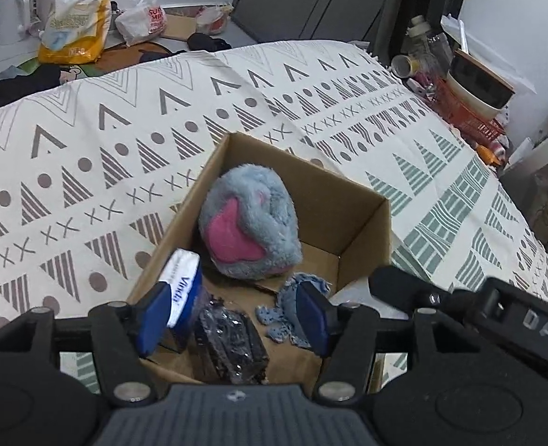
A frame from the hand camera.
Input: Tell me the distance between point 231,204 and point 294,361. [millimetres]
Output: 141
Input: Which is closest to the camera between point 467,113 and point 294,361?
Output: point 294,361
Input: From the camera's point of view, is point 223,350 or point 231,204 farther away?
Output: point 231,204
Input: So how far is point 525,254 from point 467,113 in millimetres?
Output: 309
